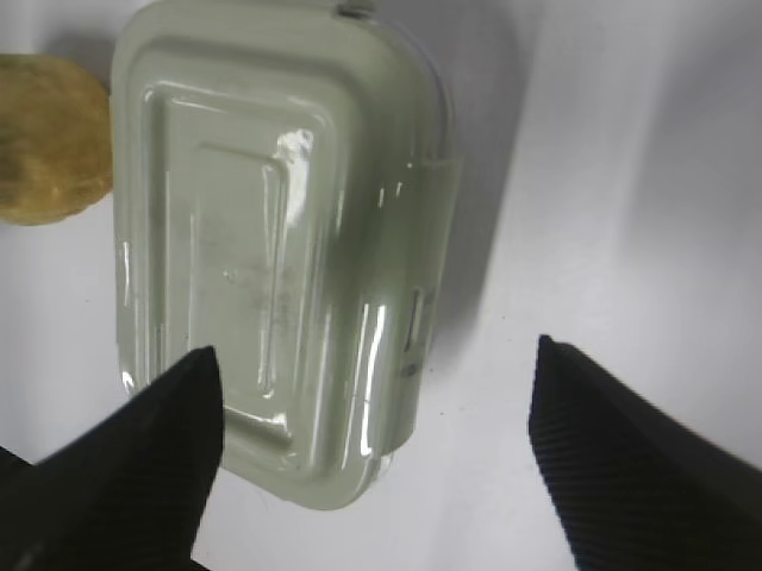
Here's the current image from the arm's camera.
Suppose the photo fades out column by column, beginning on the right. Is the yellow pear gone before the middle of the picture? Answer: No
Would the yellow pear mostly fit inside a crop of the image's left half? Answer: Yes
